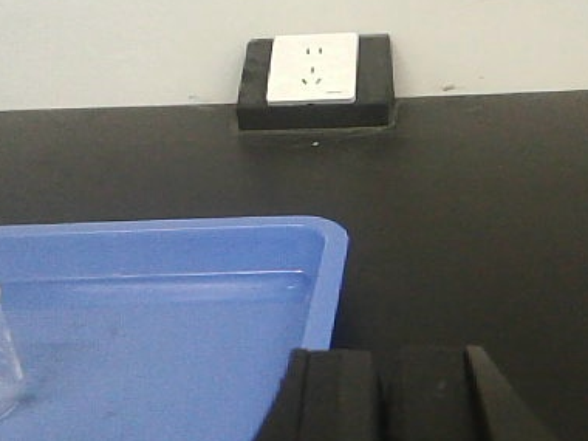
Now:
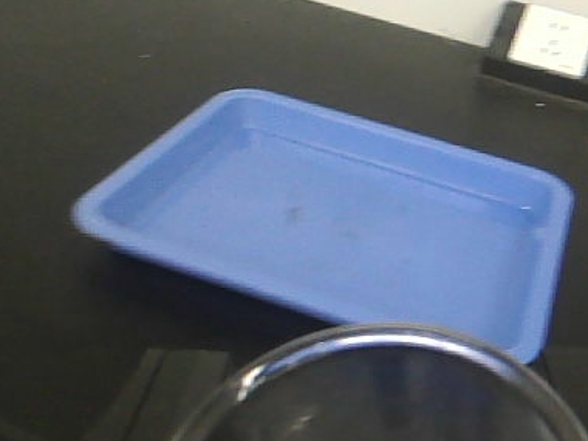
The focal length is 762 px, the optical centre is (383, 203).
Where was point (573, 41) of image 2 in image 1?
[334, 62]
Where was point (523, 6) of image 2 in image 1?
[271, 42]
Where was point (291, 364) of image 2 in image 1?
out of view
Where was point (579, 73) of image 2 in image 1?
[351, 95]
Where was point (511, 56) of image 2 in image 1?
[270, 99]
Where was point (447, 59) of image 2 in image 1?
[197, 127]
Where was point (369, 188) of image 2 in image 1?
[68, 315]
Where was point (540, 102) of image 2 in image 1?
[316, 141]
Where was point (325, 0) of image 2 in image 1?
[41, 105]
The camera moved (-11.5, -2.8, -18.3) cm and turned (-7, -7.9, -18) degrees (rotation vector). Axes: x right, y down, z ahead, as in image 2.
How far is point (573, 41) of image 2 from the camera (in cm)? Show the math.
In image 1: (334, 62)
Lens distortion: small
Corrected for the turn = (334, 62) rotated by (7, 7.9, 18) degrees = (500, -28)
Shift in x = 500 - 573 = -73 px
Pixels from centre = 500 - 383 = 117 px
Depth = (focal length * move right - pixels from centre * move ahead) / shift = (762 * (-11.5) - 117 * (-18.3)) / (-73) = (-8763 - (-2141.1)) / (-73) = -6621.9 / (-73) = 90.7 cm
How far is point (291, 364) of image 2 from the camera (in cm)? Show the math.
In image 1: out of view, so can't triangulate
Estimated depth: about 10.7 cm
